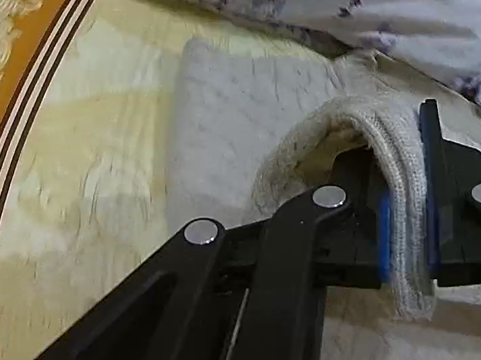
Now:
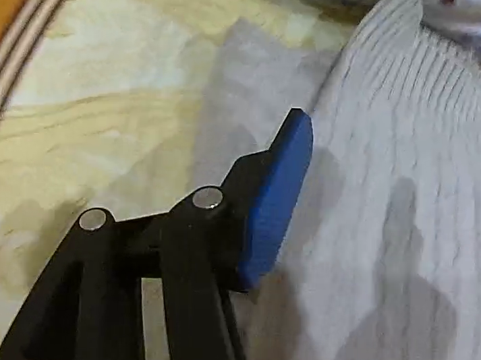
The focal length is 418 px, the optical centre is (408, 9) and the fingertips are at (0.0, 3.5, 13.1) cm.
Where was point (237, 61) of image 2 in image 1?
[192, 62]
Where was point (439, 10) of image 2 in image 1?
[341, 22]
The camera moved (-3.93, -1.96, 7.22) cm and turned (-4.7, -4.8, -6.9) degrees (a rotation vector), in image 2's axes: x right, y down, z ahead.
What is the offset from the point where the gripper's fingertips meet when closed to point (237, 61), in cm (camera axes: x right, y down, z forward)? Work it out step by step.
In image 1: (192, 62)
Lens distortion: significant, but it mostly cancels in the depth
Corrected for the turn = (192, 62) rotated by (4.7, 4.8, 6.9) degrees = (233, 3)
Shift in y = 3 - 61 = -58 px
Pixels from centre = 3 - 9 = -6 px
Depth = (focal length * move down - pixels from centre * move ahead) / shift = (418 * (-1.96) - (-6) * 7.22) / (-58) = (-819.28 - (-43.32)) / (-58) = -775.96 / (-58) = 13.4 cm
Right of the camera ~ -5.9 cm
Down from the camera ~ 1.8 cm
From the fingertips = (right, down, depth) - fingertips = (-5.9, 1.8, 13.4) - (0.0, 3.5, 13.1) = (-5.9, -1.7, 0.3) cm
Between the fingers? no
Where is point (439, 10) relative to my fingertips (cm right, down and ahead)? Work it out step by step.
In image 1: (341, 22)
Lens distortion: small
Corrected for the turn = (341, 22) rotated by (4.7, 4.8, 6.9) degrees = (377, -18)
Shift in x = 377 - 439 = -62 px
Pixels from centre = 377 - 408 = -31 px
Depth = (focal length * move right - pixels from centre * move ahead) / shift = (418 * (-3.93) - (-31) * 7.22) / (-62) = (-1642.74 - (-223.82)) / (-62) = -1418.92 / (-62) = 22.9 cm
Right of the camera = (x - centre x) * depth / focal length = (439 - 408) * 22.9 / 418 = 1.7 cm
Down from the camera = (y - centre y) * depth / focal length = (10 - 9) * 22.9 / 418 = 0.1 cm
From the fingertips = (right, down, depth) - fingertips = (1.7, 0.1, 22.9) - (0.0, 3.5, 13.1) = (1.7, -3.4, 9.8) cm
Between the fingers? no
